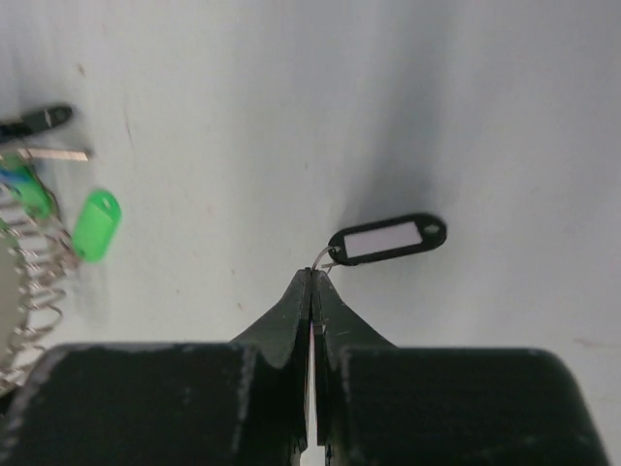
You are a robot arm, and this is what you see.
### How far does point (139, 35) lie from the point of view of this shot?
Close to 0.172 m.

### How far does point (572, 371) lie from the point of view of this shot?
Close to 0.163 m.

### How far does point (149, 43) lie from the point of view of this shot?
Close to 0.172 m.

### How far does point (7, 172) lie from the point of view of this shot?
Close to 0.202 m.

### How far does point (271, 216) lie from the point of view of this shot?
Close to 0.183 m.

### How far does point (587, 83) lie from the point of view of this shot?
Close to 0.128 m.

